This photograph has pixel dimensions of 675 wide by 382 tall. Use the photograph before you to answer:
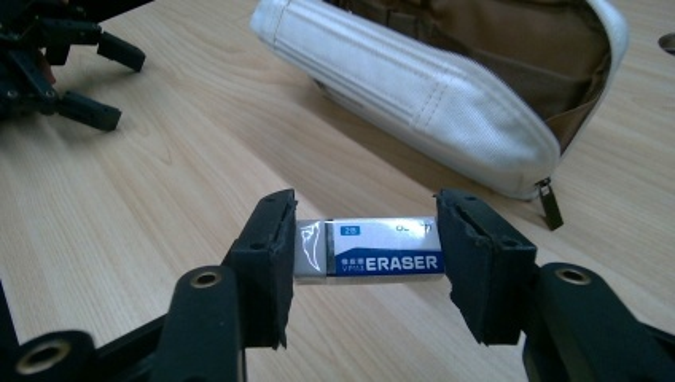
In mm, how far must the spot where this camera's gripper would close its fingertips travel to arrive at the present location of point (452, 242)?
35

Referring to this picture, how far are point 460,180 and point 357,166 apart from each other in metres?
0.072

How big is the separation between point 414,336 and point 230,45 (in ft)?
1.143

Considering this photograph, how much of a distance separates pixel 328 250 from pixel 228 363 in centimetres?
4.3

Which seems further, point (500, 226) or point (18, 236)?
point (18, 236)

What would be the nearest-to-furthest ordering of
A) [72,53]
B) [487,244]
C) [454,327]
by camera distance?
[487,244]
[454,327]
[72,53]

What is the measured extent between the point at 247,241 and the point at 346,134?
21.1 centimetres

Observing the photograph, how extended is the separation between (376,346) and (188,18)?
1.459 feet

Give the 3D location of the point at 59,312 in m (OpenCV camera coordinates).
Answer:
(-0.163, 0.072, 0.203)

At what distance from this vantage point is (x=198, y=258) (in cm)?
21.6

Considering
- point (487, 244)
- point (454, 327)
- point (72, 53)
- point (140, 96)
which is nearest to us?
point (487, 244)

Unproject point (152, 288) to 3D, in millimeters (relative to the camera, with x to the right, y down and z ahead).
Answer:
(-111, 59, 207)

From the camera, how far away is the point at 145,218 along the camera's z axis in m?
0.240

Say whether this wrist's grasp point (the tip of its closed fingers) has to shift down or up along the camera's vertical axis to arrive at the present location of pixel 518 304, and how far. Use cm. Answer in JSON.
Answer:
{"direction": "down", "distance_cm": 1.7}

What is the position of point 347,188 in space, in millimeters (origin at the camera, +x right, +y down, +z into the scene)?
(8, -1, 240)

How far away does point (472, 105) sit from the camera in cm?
14.8

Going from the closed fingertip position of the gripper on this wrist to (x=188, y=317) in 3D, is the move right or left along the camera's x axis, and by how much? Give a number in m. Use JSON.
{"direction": "left", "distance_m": 0.033}

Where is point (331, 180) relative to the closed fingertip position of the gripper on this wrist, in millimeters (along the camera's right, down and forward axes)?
(-12, -14, 133)

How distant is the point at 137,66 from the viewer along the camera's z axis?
0.360 m

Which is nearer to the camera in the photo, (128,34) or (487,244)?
(487,244)

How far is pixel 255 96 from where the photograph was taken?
12.49 inches

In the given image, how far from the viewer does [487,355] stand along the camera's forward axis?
167 mm

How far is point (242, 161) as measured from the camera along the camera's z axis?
26.6 cm

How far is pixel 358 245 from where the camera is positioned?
8.8cm

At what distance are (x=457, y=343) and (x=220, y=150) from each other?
0.704 feet

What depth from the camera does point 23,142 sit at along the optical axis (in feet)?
1.010

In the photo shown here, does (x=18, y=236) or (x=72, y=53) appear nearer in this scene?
(x=18, y=236)
